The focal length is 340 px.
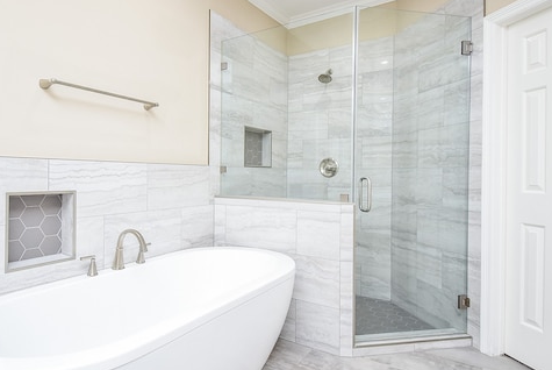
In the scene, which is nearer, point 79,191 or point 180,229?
point 79,191

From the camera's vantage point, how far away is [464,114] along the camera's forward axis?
2390 millimetres

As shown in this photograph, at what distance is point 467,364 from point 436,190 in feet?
3.63

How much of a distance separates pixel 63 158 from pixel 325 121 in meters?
1.75

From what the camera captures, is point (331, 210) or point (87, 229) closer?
point (87, 229)

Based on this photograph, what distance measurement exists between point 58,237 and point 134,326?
0.62 meters

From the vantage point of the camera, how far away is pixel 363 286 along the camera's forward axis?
8.12ft

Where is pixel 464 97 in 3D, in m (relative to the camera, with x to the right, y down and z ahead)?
(1.23, -0.58, 2.39)

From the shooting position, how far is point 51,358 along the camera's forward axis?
85 cm

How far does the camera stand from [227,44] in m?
2.73

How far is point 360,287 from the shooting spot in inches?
94.0

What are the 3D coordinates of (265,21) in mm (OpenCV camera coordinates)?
(-111, -1542, 3283)

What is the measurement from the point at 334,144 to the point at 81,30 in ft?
5.63

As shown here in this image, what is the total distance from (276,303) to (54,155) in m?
1.32

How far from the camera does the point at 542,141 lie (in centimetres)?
203

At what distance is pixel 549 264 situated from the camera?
6.53 feet

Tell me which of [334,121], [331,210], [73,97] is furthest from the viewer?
[334,121]

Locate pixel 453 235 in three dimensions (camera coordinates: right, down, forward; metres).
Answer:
(1.20, 0.35, 2.44)

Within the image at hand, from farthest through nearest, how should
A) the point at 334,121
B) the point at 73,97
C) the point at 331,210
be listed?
the point at 334,121 > the point at 331,210 > the point at 73,97

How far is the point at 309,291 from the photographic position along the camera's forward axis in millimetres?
2226

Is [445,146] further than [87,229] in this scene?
Yes

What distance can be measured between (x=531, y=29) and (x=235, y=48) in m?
1.91

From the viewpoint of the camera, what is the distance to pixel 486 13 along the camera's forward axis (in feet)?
7.39
